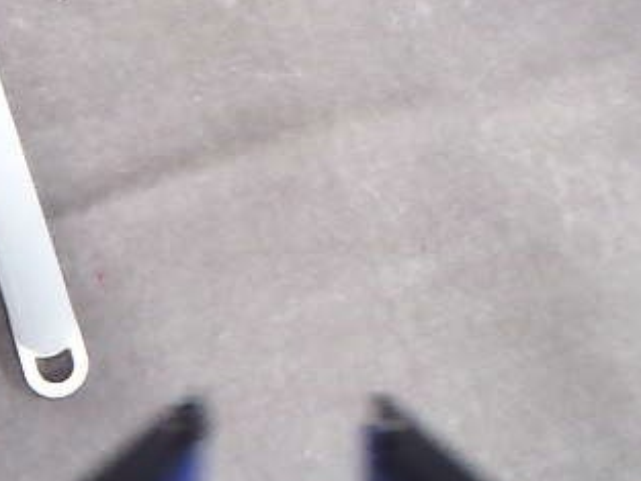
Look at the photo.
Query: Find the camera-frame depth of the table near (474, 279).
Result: About 0.359 metres.
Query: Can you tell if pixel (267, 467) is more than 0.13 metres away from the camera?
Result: Yes.
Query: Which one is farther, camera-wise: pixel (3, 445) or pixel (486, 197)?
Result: Pixel (486, 197).
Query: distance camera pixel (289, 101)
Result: About 0.357 metres.
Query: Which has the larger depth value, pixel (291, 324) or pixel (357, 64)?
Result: Pixel (357, 64).
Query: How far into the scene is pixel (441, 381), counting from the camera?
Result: About 0.337 metres.
